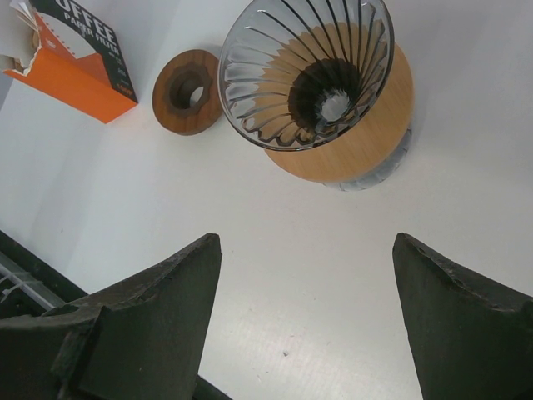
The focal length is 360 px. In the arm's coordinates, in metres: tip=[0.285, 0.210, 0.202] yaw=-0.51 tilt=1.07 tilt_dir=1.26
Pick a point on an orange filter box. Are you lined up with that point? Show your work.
Orange filter box: pixel (76, 68)
Going straight down, the gripper lands at: (382, 246)
Offset right in the image ≈ -0.305 m
Offset up in the image ≈ 0.188 m
Image right, in the arm's axes = (cos(yaw), sin(yaw)) = (cos(-0.51), sin(-0.51)) = (0.873, -0.488)
Image up, in the arm's axes = (-sin(yaw), cos(yaw)) = (0.488, 0.873)
Move = offset right · image right + offset up · image up = -0.305 · (0.873, -0.488) + 0.188 · (0.488, 0.873) = (-0.175, 0.313) m
Goal = tip + move = (0.285, 0.210) + (-0.175, 0.313) = (0.110, 0.523) m
Distance to move = √((-0.175)² + 0.313²) = 0.359 m
Lined up (within 0.02 m)? 0.359 ≥ 0.02, so no
